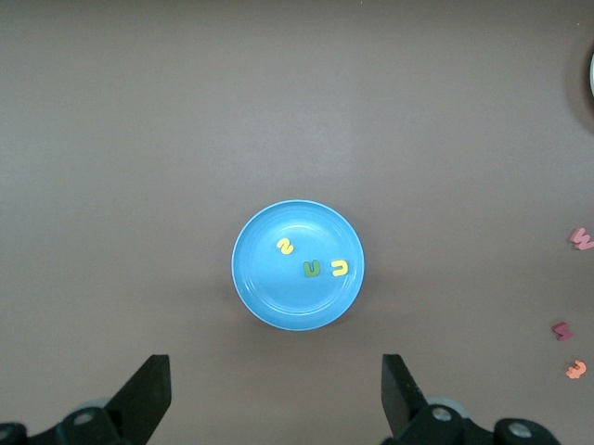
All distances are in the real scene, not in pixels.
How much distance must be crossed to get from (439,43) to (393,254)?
328 mm

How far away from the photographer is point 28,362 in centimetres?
57.4

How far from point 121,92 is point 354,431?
650mm

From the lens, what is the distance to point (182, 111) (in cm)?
54.6

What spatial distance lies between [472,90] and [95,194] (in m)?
0.602

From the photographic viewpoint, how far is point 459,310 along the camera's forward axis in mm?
568

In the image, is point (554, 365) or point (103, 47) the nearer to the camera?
point (103, 47)

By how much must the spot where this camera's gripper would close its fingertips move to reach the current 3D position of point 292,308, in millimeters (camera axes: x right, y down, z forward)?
(-1, 65, 397)

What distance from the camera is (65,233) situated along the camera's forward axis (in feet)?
1.834

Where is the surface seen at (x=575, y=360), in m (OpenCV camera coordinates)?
(0.443, 0.215, 0.573)

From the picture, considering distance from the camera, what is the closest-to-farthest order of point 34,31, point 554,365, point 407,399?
point 407,399
point 34,31
point 554,365

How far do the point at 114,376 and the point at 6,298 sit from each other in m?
0.210

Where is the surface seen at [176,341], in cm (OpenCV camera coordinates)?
(-19.6, 18.4, 57.1)

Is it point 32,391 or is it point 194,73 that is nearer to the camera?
point 194,73

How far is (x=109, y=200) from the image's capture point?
1.822 ft

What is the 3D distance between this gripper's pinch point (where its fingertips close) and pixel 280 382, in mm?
453

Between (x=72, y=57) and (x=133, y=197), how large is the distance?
0.228 m

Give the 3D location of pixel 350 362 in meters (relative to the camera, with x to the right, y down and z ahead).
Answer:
(0.080, 0.217, 0.574)

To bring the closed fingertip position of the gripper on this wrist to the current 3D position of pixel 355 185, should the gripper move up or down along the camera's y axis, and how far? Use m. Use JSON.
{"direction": "up", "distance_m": 0.125}

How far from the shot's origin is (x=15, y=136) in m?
0.548

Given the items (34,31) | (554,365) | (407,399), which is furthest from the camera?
(554,365)

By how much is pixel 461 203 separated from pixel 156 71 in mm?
509

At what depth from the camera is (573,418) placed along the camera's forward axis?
1.903 ft

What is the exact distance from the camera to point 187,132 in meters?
0.548

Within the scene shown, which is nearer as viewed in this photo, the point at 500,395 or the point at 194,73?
the point at 194,73

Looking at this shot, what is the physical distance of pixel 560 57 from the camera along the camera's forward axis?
54.0cm

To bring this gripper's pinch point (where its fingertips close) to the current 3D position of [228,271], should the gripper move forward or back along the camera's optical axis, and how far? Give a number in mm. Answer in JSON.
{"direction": "forward", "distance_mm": 399}
